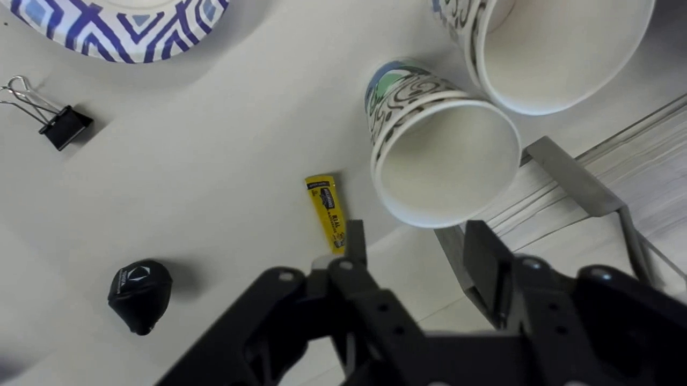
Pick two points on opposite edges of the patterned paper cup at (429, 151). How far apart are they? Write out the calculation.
True size ≈ 8.9 cm
Endpoints: (394, 215), (463, 91)
Size in pixels = √((463 − 394)² + (215 − 91)²) = 142 px
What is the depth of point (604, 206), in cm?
30.3
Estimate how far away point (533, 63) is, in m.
0.242
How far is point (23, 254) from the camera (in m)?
0.379
